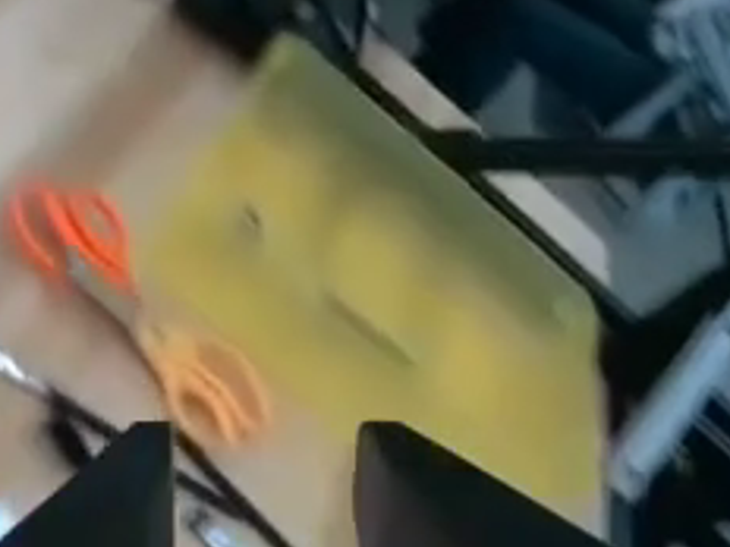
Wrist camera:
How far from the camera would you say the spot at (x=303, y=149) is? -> 0.664 m
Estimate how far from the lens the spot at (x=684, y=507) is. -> 0.830 m
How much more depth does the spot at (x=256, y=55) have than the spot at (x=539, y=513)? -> 0.604 m
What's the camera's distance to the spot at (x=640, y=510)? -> 0.845 m
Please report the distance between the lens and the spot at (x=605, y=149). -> 0.692 m
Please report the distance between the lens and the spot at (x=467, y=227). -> 0.692 m
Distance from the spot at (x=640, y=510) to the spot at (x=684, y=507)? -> 0.033 m
